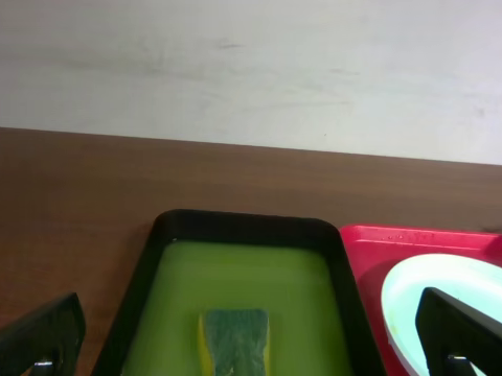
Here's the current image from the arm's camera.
The side offset from the fingertips to the plate @ (499, 292) works out to 247 mm right.
The remaining forward travel before the fingers are even with the plate @ (499, 292) is 186 mm.
In the left-right direction, the sponge @ (234, 332) is displaced from the claw by 13 mm left.
For the fingertips to be even with the sponge @ (234, 332), the arm must advance 106 mm.
The gripper's vertical error to the sponge @ (234, 332), expressed in its own frame, is 132 mm down.
